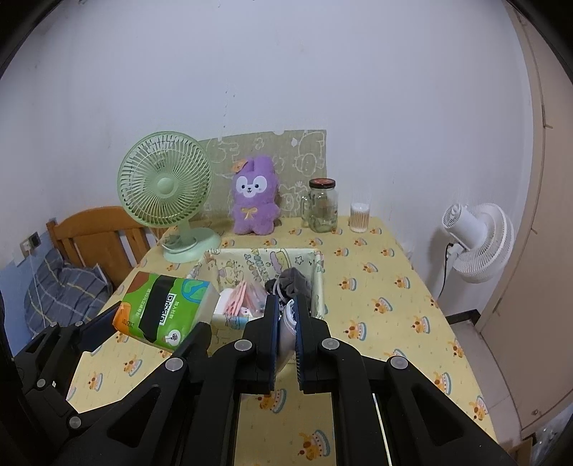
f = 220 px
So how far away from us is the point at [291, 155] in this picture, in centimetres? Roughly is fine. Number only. 62
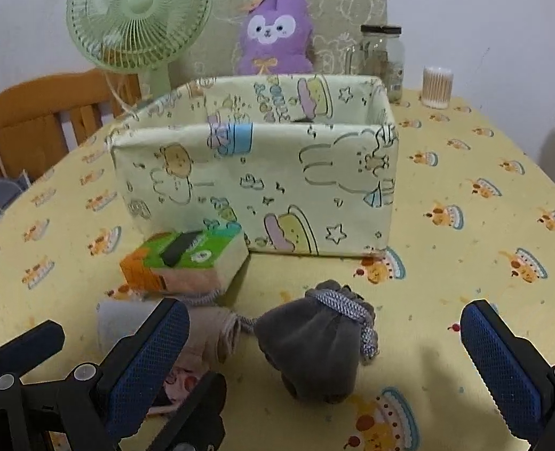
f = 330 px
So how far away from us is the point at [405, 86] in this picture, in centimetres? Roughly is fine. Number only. 60
